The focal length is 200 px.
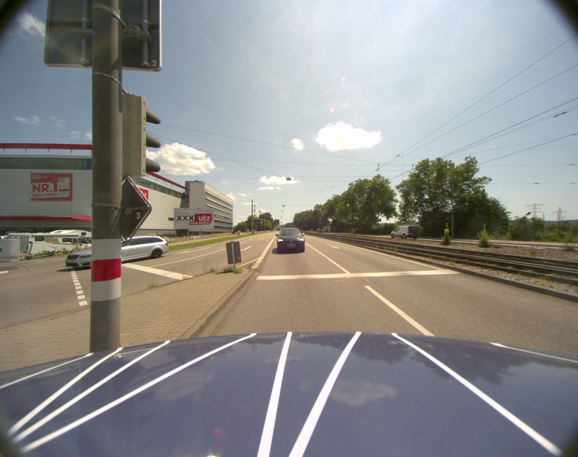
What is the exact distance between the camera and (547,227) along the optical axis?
78.0ft

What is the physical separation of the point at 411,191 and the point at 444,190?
559cm

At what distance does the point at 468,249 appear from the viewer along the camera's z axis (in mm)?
15177

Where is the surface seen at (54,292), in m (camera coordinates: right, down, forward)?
(-7.15, 1.88, 6.15)

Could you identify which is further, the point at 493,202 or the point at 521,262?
the point at 493,202

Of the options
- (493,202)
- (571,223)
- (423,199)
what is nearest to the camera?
(571,223)

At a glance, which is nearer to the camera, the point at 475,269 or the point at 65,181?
the point at 475,269

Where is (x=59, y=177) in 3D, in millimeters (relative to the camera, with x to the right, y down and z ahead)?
(-68018, -15795, 59828)

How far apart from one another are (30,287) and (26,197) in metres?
87.3

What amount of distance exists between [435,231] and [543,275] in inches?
1315

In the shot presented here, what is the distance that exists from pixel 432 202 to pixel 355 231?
34437mm

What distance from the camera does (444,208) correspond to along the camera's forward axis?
3486 cm

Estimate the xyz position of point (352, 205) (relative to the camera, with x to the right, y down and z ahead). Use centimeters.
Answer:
(2033, -816, 6657)

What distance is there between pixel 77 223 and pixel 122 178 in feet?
274

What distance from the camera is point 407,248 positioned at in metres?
15.1

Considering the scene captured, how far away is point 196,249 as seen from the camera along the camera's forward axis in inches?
712

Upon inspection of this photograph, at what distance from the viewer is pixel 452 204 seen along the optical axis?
36.2 m

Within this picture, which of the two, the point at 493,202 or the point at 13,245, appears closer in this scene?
the point at 13,245

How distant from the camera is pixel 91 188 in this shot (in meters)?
60.1

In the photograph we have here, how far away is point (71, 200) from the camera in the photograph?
59956mm

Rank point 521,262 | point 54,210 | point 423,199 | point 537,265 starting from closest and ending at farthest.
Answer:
point 537,265, point 521,262, point 423,199, point 54,210

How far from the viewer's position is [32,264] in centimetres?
1161

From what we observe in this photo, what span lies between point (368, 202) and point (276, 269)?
5375 centimetres
